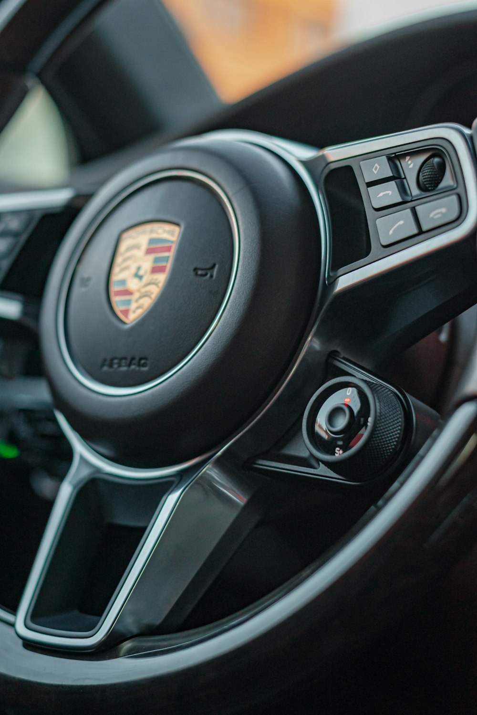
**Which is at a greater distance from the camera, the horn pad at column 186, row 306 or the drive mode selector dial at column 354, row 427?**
The more distant is the horn pad.

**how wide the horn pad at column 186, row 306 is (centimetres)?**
It measures about 14 cm.

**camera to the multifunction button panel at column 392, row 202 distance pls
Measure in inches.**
Its depth is about 14 in.

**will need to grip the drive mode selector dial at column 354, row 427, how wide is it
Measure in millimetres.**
Best guess: 35 mm.

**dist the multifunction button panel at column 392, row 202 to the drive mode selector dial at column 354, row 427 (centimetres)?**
They're about 8 cm apart.

